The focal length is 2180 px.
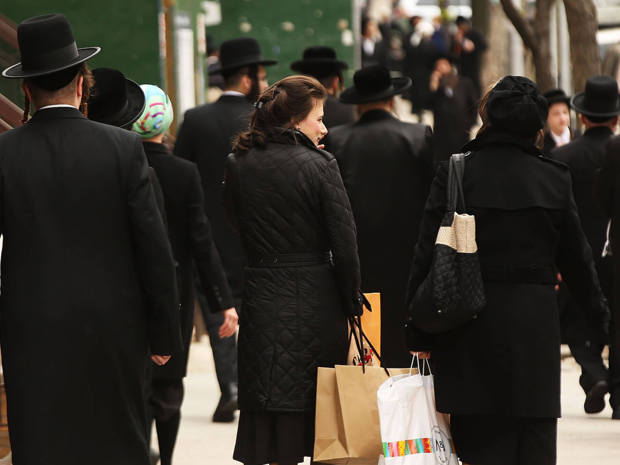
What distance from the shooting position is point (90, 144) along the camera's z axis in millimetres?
7989

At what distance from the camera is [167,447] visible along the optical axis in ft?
37.8

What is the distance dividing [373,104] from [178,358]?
3966 millimetres

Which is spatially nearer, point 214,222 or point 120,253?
point 120,253

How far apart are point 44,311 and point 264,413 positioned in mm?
2060

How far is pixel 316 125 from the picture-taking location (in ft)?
32.9

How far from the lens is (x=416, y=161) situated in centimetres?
1417

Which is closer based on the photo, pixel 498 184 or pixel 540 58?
pixel 498 184

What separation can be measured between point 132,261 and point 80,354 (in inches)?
16.1

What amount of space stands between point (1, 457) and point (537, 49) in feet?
45.3

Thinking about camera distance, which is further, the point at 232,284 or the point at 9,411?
the point at 232,284

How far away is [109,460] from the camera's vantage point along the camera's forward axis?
7.98 metres

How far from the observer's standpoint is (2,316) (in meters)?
8.04

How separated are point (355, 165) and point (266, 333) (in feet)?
15.5

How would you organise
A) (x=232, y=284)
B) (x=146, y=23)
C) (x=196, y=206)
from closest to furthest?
(x=196, y=206) → (x=232, y=284) → (x=146, y=23)

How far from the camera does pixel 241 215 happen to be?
997cm

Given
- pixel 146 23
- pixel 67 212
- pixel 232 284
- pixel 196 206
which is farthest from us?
pixel 146 23

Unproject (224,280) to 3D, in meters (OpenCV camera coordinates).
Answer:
(-0.46, 0.26, 11.69)

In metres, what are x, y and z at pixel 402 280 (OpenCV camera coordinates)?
(0.60, 0.31, 14.22)

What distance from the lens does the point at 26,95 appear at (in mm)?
8347

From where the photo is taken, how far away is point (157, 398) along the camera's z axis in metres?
11.2

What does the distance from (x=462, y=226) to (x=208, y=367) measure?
1175 centimetres

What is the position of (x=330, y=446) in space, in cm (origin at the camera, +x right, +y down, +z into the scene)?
(9, 91, 925)
